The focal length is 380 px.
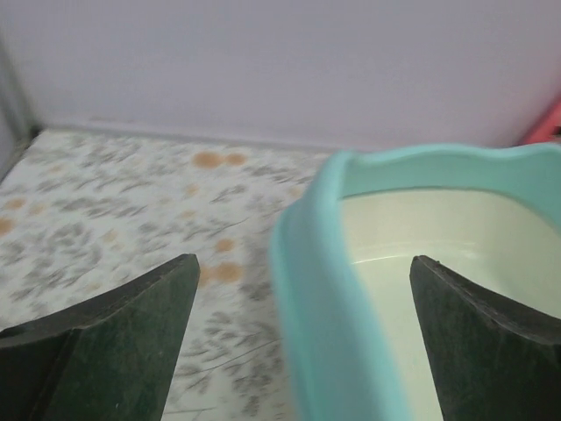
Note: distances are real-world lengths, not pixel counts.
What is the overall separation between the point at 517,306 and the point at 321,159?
19.96 inches

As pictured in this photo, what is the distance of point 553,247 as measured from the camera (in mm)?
371

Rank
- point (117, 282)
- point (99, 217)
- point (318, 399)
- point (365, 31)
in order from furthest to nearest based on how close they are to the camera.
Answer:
point (365, 31) → point (99, 217) → point (117, 282) → point (318, 399)

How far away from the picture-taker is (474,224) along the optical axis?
0.436 metres

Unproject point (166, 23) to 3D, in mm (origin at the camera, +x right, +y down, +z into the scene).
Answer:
(-144, -240, 495)

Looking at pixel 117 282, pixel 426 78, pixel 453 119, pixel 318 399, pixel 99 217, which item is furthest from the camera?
pixel 453 119

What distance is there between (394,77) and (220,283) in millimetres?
380

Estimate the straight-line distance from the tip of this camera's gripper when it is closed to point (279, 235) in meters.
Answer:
0.182

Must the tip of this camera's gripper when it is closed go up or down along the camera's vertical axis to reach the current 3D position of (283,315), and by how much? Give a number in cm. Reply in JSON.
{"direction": "down", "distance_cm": 5.8}

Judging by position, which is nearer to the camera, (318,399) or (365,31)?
(318,399)

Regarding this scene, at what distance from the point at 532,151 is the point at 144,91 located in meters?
0.503

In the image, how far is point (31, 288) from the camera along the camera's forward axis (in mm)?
388

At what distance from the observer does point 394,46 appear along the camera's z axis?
51.0 centimetres

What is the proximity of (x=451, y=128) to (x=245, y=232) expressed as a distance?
387mm

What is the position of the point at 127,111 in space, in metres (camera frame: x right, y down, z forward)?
(-0.229, -0.148, 0.585)

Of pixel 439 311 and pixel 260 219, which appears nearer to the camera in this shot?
pixel 439 311

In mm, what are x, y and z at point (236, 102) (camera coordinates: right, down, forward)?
(-65, -162, 572)

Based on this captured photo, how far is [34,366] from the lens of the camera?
65 mm

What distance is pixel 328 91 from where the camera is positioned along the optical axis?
0.559 m

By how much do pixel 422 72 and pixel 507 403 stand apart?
544 mm

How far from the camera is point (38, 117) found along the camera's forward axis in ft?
1.916

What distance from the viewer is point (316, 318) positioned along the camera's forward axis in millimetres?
248

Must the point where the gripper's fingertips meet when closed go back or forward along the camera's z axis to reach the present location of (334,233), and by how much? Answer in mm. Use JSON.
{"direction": "forward", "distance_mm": 106}

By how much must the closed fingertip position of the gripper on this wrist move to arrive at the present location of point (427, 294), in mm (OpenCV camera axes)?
(41, 9, -22)

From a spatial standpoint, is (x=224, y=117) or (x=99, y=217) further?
(x=224, y=117)

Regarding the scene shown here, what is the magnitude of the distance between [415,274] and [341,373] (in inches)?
4.03

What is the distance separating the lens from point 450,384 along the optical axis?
10.4cm
